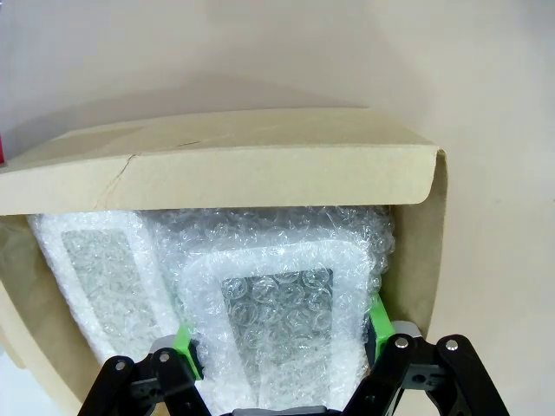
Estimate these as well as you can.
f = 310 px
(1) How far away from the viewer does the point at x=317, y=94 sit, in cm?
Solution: Roughly 15.0 centimetres from the viewpoint.
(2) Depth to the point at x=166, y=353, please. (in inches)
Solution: Estimated at 3.9 inches.
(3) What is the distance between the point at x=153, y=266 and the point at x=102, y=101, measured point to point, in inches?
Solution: 4.0 inches or so.
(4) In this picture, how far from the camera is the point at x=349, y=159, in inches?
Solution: Close to 2.8 inches.
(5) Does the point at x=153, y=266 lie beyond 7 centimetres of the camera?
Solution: yep
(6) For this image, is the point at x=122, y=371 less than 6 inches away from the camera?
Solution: yep
